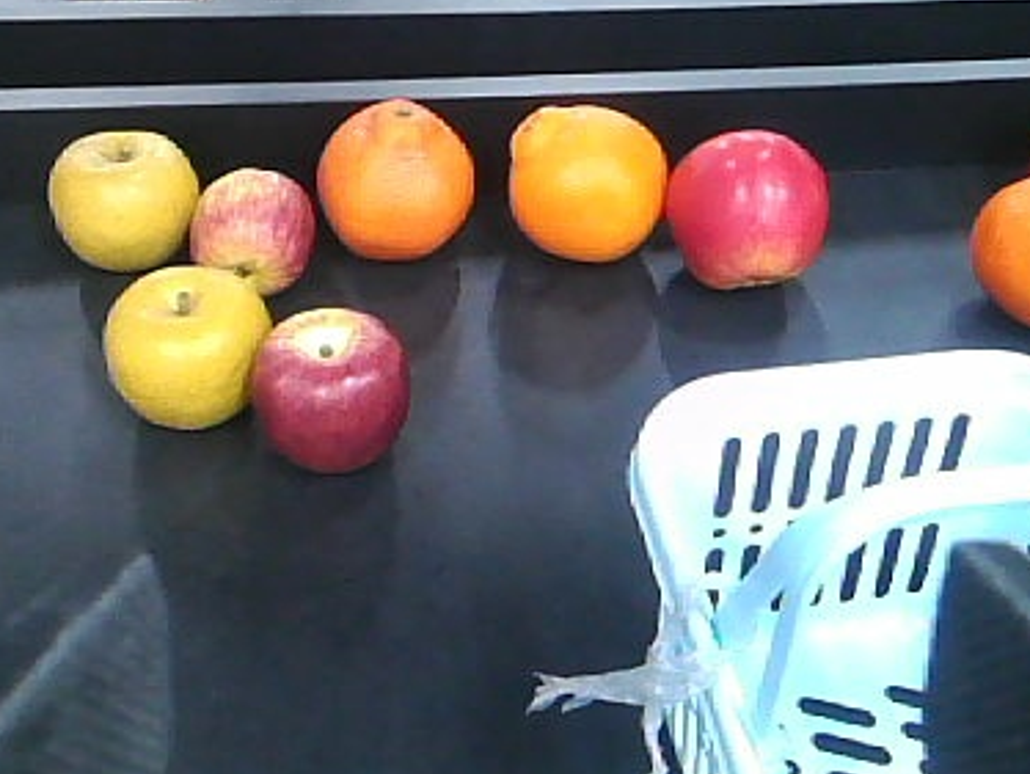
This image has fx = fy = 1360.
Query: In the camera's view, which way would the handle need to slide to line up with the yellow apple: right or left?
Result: left
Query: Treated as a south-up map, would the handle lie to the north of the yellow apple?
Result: yes
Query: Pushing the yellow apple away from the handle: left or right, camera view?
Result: left
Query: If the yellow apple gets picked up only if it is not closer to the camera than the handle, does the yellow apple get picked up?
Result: yes
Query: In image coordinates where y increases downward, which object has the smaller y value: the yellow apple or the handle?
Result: the yellow apple
